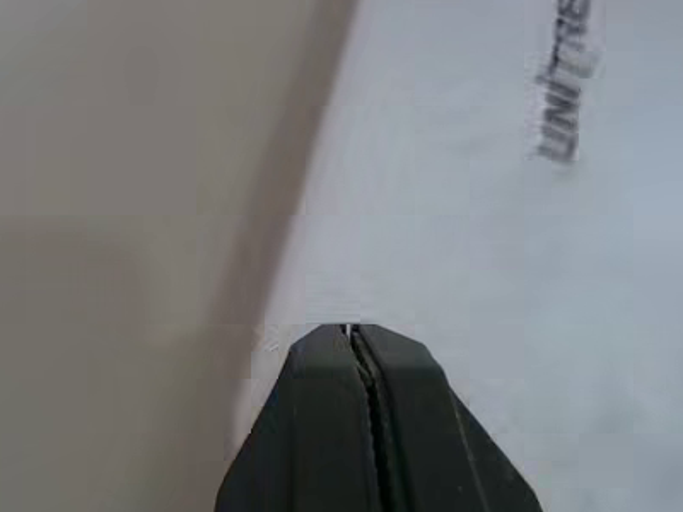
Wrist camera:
Q1. Estimate the camera's range to pixel [178, 326].
A1. approx. 0.107 metres

Q2. Can you tell how far pixel [361, 200] is from the camera?
A2. approx. 0.109 metres

Q3. What's the length of the vector from pixel [543, 401] to pixel [364, 444]?
A3. approx. 0.041 metres

Q4. Please report the distance between the lens and pixel [496, 343].
A4. approx. 0.099 metres

